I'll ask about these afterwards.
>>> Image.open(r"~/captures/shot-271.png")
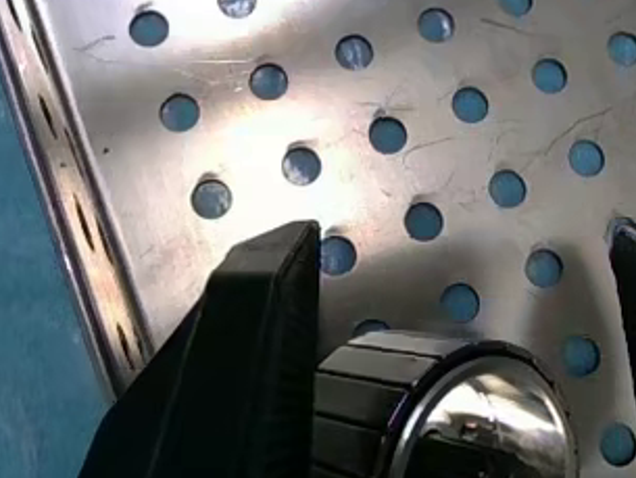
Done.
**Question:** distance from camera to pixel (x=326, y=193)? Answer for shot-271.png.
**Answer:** Roughly 4.9 inches

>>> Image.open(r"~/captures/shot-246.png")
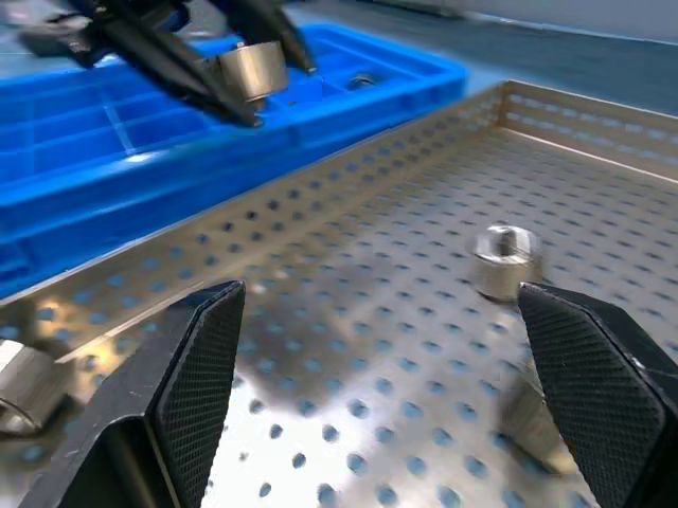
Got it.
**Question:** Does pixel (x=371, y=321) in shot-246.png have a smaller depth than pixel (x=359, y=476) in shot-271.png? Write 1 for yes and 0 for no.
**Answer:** 0

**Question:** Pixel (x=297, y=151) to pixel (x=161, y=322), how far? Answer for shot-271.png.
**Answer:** Roughly 1.3 inches

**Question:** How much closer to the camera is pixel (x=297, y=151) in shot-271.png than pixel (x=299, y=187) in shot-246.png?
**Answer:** 4.5 inches

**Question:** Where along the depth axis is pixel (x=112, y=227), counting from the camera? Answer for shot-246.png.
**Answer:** Roughly 8.4 inches

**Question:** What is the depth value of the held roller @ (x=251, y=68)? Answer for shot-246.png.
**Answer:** Roughly 6.6 inches

